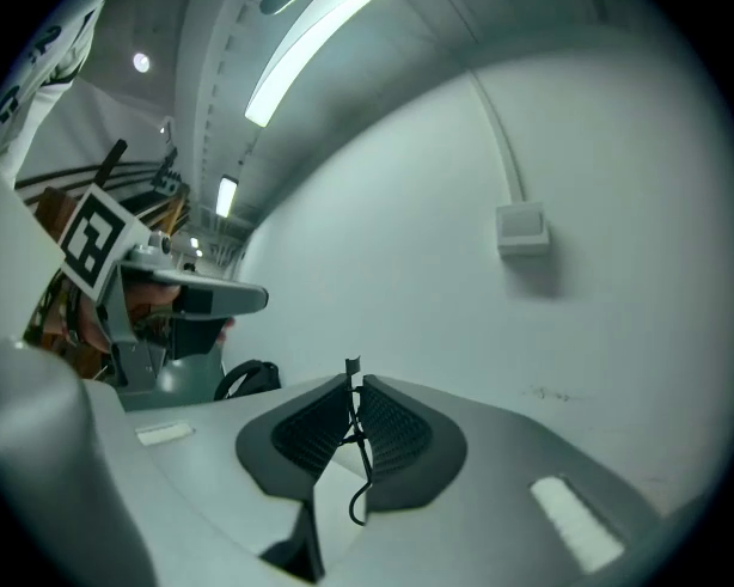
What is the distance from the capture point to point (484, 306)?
0.956 ft

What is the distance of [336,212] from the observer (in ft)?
2.43

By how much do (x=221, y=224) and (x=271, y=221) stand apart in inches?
86.31

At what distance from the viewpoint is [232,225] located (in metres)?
2.90

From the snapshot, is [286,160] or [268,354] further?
[286,160]

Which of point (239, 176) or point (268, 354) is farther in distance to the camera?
point (239, 176)

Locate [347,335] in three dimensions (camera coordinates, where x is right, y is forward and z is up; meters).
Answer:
(-0.057, 0.513, -0.121)

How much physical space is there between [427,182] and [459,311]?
35.8 centimetres

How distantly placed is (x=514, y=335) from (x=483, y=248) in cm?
17.0

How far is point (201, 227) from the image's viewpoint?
296.2cm

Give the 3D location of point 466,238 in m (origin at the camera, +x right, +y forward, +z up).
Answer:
(0.207, 0.338, 0.112)

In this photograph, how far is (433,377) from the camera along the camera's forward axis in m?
0.32

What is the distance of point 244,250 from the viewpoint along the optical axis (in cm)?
281.3

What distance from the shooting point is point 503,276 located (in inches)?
10.92

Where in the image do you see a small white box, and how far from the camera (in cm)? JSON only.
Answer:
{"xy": [521, 230], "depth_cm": 23.1}

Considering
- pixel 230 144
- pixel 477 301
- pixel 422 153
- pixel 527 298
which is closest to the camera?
pixel 527 298

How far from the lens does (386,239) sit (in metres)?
0.49

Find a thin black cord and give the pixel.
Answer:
(364, 453)

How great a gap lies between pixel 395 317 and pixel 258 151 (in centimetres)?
219.5
